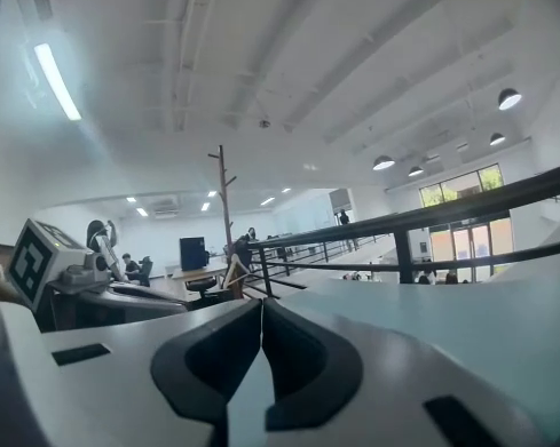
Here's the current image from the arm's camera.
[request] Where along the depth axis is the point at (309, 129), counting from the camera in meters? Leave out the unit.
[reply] 4.31
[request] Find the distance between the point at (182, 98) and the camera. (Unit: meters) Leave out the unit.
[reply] 2.31
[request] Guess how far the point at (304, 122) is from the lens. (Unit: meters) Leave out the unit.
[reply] 4.03
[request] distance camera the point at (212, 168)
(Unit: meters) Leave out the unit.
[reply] 3.63
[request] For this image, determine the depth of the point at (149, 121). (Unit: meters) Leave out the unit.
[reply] 2.50
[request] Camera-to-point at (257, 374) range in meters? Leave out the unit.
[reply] 0.31
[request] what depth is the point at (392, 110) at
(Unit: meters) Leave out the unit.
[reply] 3.52
